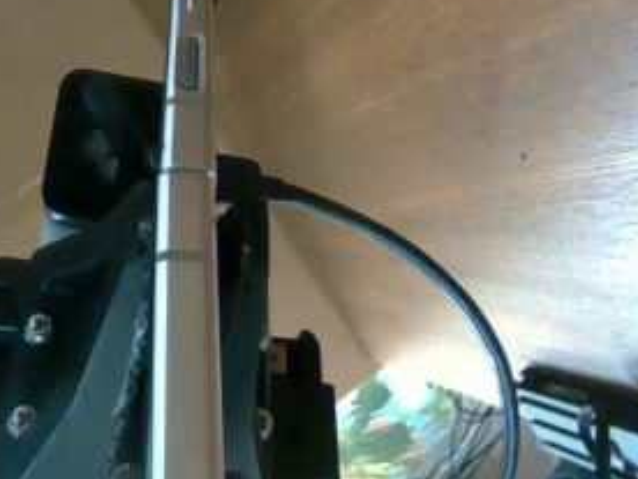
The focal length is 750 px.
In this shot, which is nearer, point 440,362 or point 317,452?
point 317,452

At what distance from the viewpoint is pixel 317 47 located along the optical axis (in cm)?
52.6

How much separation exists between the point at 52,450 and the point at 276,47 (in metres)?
0.487

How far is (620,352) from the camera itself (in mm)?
457

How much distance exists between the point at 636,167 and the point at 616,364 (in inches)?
6.29

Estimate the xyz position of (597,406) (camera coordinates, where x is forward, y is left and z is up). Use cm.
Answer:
(47.4, -16.1, -9.8)

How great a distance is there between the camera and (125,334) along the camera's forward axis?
0.393ft

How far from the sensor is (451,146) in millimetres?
466

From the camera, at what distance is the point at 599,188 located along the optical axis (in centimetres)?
38.1

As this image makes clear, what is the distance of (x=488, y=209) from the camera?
1.559 ft

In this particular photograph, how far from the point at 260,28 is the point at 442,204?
0.200 meters

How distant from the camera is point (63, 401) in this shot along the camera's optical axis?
12.7 centimetres

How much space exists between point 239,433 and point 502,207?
0.357 meters

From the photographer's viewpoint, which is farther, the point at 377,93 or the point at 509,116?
the point at 377,93

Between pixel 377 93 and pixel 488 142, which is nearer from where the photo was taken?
pixel 488 142

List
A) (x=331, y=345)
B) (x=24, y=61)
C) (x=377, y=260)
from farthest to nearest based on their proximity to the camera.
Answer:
(x=331, y=345) > (x=24, y=61) > (x=377, y=260)

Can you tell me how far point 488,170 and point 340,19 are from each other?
13.0 centimetres

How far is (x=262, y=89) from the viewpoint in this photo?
0.654m

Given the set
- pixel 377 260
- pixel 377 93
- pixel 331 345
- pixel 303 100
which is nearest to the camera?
pixel 377 93

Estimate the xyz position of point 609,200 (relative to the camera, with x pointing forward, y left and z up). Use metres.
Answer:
(0.380, -0.135, 0.019)

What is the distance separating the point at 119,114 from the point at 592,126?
0.761ft

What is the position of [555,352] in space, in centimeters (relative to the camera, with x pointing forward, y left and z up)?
(51.6, -15.0, -7.3)

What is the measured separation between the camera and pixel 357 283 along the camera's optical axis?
77.1 centimetres
